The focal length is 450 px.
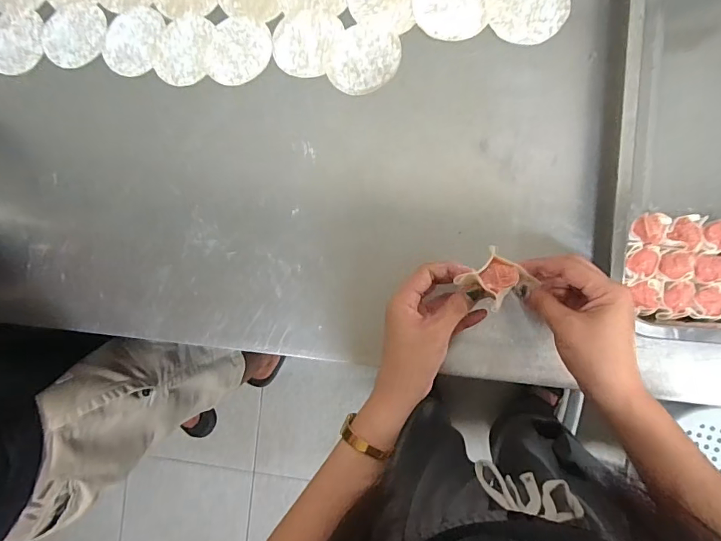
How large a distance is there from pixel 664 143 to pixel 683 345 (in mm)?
198

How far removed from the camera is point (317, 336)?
0.478 m

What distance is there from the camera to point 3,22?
0.558m

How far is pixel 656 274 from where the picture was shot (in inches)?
16.03

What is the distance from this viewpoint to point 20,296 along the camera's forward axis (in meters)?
0.535

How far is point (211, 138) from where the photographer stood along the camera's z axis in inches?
20.45

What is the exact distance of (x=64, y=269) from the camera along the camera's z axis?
52.8cm

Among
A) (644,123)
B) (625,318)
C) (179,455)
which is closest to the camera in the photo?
(625,318)

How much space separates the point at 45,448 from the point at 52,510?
120 millimetres

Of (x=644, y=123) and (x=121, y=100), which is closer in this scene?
(x=644, y=123)

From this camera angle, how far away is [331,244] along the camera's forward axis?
48.6cm

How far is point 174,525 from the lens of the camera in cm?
128.9

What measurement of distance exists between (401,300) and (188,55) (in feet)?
1.264

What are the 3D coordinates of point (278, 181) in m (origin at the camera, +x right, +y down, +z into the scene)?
(-0.090, -0.097, 0.505)

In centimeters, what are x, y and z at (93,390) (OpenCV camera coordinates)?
(-35.0, 15.8, 58.8)

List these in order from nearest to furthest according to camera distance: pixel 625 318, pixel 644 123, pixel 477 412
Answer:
pixel 625 318
pixel 644 123
pixel 477 412

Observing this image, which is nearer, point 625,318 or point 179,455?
point 625,318

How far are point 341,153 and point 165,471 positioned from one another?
47.20 inches

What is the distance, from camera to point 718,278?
1.305ft

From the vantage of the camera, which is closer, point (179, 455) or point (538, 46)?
point (538, 46)

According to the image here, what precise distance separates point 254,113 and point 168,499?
4.042 ft

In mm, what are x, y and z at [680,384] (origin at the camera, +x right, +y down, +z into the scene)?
(307, 109, 420)

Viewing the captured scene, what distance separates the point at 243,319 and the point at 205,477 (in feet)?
3.356
